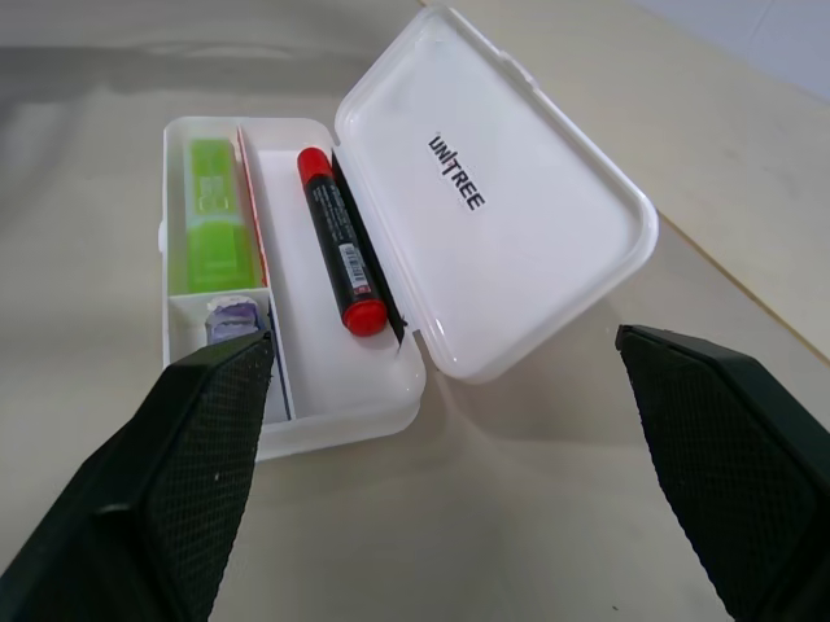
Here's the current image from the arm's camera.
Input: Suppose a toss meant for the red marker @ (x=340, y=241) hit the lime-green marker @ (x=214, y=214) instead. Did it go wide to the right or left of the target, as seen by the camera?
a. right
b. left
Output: b
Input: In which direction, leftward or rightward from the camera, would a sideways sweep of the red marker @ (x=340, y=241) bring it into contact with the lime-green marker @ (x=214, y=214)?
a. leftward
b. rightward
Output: a
